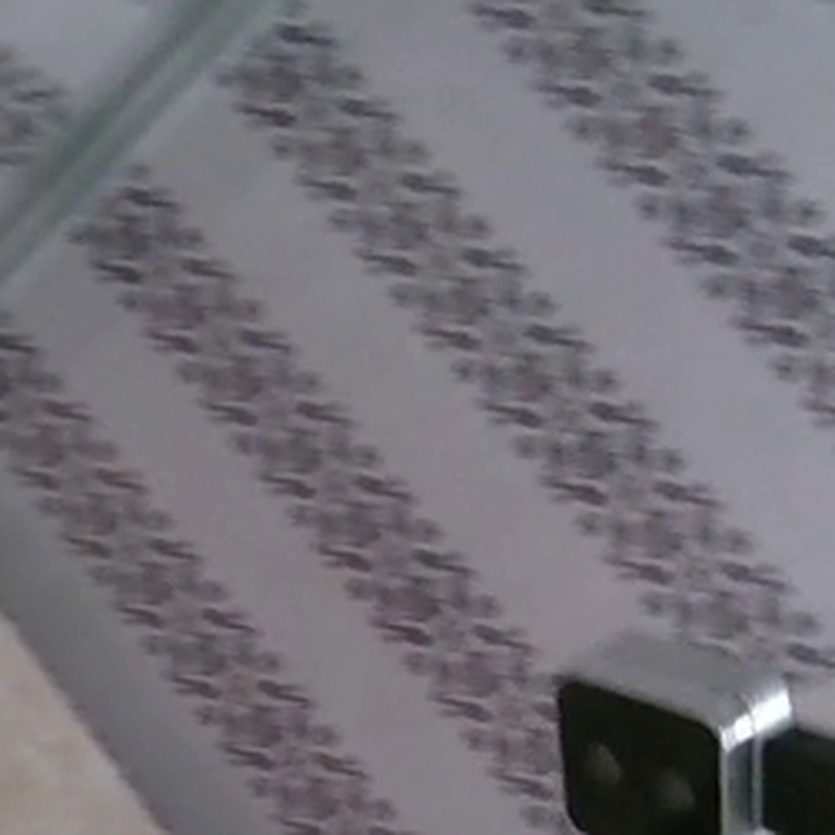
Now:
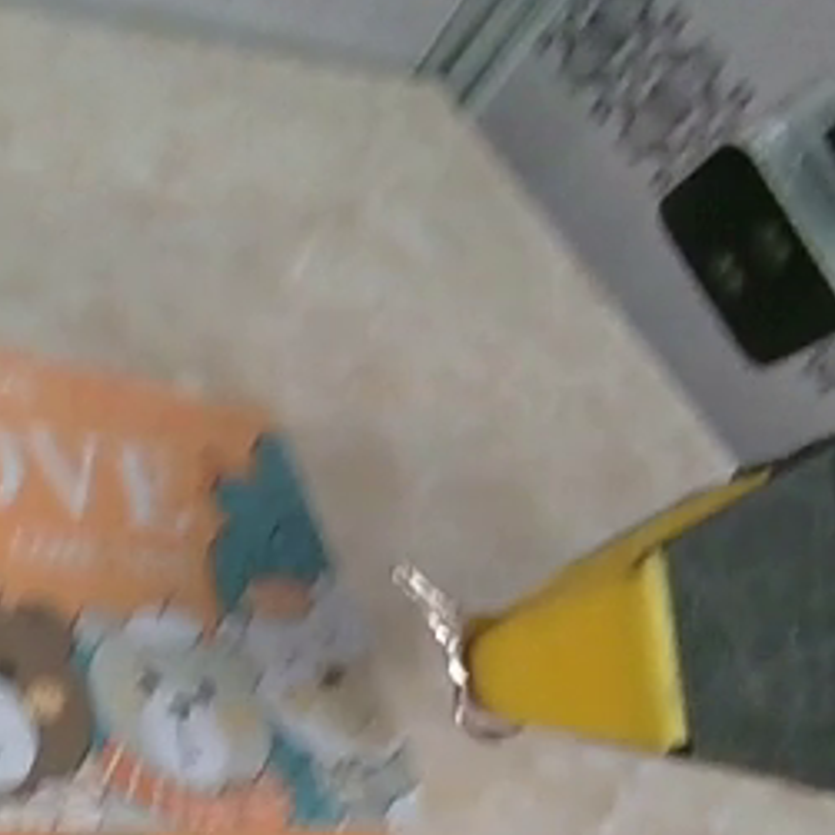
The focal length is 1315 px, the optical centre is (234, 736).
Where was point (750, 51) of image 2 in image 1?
[113, 414]
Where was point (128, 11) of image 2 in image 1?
out of view
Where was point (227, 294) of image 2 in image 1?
out of view
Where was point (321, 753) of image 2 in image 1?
out of view
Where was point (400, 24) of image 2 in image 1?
out of view
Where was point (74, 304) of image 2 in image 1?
out of view
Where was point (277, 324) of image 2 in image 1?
out of view
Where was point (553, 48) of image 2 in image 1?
out of view
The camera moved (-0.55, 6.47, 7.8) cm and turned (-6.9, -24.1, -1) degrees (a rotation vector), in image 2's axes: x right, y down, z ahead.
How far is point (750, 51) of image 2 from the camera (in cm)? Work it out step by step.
Match in image 1: (113, 414)
Lens distortion: too large to triangulate
Estimated depth ~ 71.4 cm
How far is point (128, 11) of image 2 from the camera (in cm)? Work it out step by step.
Match in image 1: out of view, so can't triangulate
Estimated depth ~ 64.6 cm
